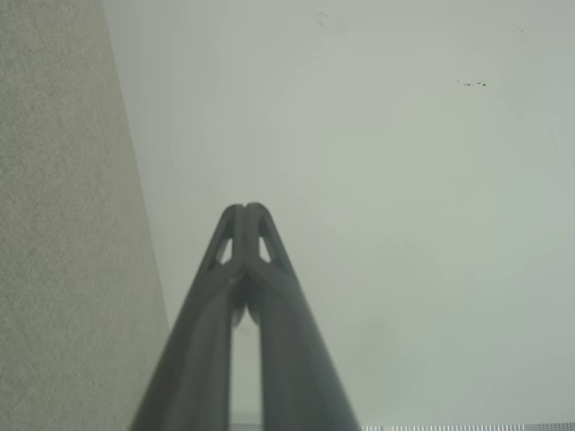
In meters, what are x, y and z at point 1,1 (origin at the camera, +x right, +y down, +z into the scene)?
(-0.150, -0.113, 0.168)

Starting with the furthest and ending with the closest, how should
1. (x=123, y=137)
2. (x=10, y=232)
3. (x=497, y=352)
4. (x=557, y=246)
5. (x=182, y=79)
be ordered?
(x=497, y=352) > (x=557, y=246) > (x=182, y=79) > (x=123, y=137) > (x=10, y=232)

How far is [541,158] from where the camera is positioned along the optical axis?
0.669 metres

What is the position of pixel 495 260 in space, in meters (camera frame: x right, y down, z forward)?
(0.435, 0.093, 0.802)

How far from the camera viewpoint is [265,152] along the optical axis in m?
0.635

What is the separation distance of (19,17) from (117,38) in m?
0.364

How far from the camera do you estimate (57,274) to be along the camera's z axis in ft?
0.760

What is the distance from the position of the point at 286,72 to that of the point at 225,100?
107mm

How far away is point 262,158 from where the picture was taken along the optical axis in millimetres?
642

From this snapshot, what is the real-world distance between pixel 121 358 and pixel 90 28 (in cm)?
29.8

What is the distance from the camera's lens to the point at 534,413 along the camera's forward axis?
3.211ft

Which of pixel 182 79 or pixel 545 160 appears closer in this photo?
pixel 182 79

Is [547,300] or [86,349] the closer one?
[86,349]

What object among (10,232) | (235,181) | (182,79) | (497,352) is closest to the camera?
(10,232)

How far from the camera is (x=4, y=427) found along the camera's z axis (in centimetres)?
19.1

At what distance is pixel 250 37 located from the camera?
515 mm

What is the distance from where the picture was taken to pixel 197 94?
561 mm

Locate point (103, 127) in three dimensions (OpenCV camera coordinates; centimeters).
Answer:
(-15.5, -7.4, 29.1)

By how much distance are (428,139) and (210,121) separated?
14.70 inches

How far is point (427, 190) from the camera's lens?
70.5 cm

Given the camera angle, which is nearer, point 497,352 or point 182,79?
point 182,79

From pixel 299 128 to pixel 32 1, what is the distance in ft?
1.487

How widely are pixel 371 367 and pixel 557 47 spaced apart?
80.3 centimetres
